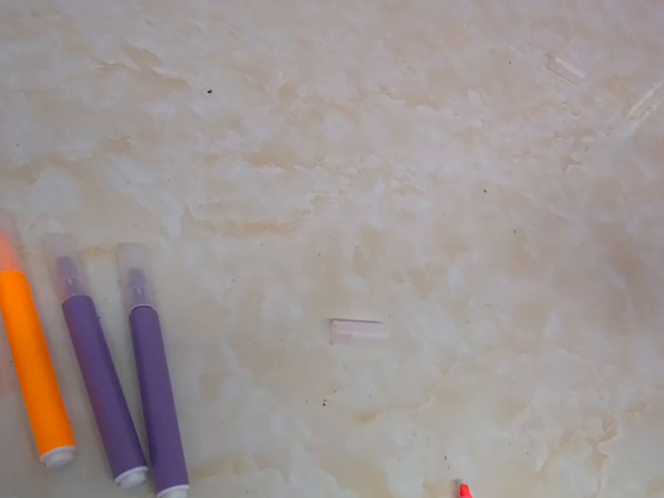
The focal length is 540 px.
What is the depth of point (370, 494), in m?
0.32
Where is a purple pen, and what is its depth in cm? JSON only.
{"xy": [169, 464], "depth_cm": 27.2}
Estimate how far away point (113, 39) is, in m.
0.37
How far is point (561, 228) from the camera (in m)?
0.45
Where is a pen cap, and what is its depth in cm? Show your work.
Pixel: (131, 253)
Edges: (131, 244), (139, 305)
Span in the image = sqrt((139 - 131)**2 + (305 - 244)**2) = 62 px
Actual span ~ 3.6 cm
Depth = focal length * actual span / span in the image = 540 * 3.6 / 62 = 31.4 cm
